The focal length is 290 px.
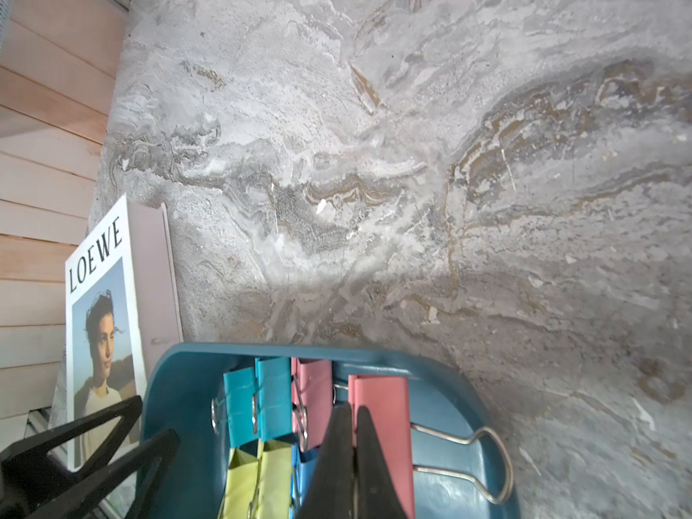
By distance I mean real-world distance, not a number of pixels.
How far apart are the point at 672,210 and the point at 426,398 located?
0.15 meters

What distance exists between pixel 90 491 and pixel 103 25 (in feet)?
2.22

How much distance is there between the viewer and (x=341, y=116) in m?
0.24

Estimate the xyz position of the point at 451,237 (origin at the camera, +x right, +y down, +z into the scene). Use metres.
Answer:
(0.067, -0.013, 0.183)

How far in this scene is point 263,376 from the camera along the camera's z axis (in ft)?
0.69

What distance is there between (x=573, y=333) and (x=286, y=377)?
0.583 feet

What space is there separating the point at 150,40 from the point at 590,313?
0.64 m

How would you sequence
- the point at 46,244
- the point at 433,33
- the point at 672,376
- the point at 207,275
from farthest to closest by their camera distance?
the point at 46,244 > the point at 207,275 > the point at 433,33 > the point at 672,376

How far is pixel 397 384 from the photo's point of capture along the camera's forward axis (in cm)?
9.0

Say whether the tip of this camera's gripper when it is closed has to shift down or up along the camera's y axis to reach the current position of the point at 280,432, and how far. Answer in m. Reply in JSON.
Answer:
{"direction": "down", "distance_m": 0.065}

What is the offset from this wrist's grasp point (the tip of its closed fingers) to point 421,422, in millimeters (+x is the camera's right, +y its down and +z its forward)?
(43, 42, 79)

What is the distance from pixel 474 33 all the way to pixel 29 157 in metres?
0.65

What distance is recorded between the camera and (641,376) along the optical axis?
0.429 ft

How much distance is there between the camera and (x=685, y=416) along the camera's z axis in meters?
0.12

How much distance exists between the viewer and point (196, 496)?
0.23 metres

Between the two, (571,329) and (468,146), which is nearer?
(571,329)

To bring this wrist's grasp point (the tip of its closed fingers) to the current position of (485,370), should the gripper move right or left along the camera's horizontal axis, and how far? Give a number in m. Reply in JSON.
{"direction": "right", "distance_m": 0.076}

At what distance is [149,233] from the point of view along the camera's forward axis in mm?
337

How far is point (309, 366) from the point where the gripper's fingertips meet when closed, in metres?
0.09

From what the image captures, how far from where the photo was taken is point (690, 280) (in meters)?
0.13

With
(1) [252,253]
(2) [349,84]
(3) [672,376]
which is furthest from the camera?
(1) [252,253]

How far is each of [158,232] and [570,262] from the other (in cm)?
39.1

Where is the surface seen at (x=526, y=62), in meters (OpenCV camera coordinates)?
(0.111, -0.112, 0.173)

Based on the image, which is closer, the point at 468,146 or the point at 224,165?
the point at 468,146

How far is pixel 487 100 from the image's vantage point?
182mm

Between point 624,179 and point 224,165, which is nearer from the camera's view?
point 624,179

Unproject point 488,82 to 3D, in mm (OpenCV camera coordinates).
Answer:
(92, -106, 183)
